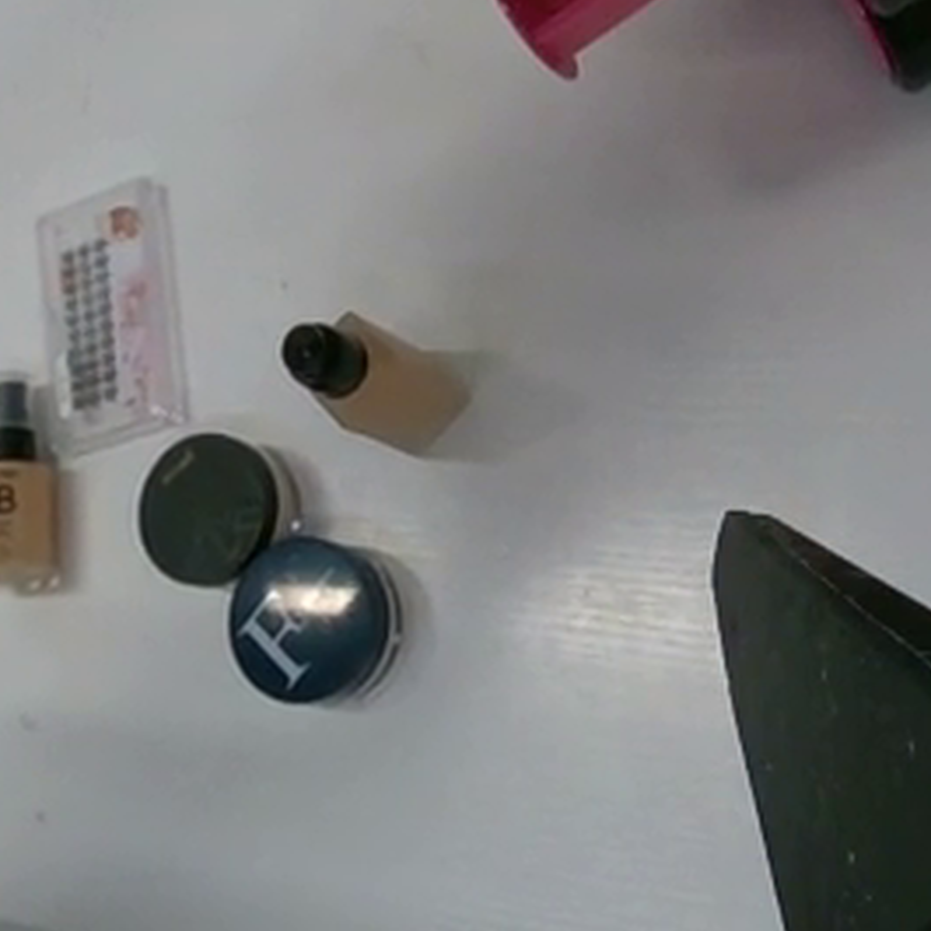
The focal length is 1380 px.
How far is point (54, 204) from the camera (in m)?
0.665
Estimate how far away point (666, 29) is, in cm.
53.6
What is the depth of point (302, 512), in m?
0.562
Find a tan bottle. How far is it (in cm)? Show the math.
Location: (376, 379)
Opposite edges: (347, 428), (395, 338)
Size in the image = √((395 - 347)² + (428 - 338)²) = 102 px
True size ≈ 3.7 cm
Depth = focal length · true size / size in the image = 1380 · 3.7 / 102 = 50.1 cm
